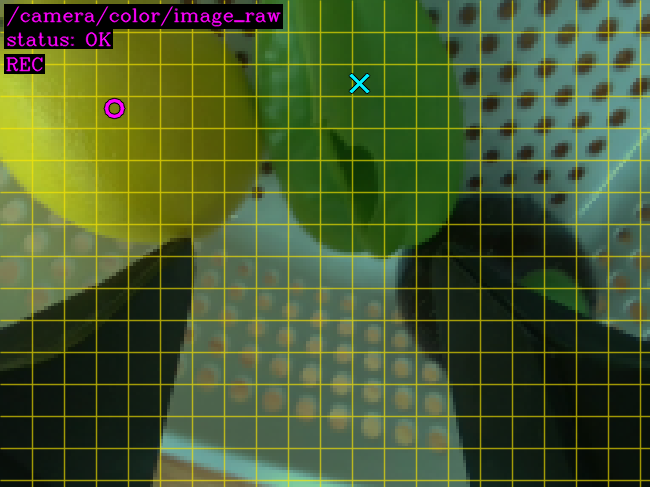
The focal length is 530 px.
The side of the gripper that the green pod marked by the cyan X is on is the right.
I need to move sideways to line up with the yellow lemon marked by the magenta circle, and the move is 46 mm to the left.
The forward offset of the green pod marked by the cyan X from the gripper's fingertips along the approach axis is 23 mm.
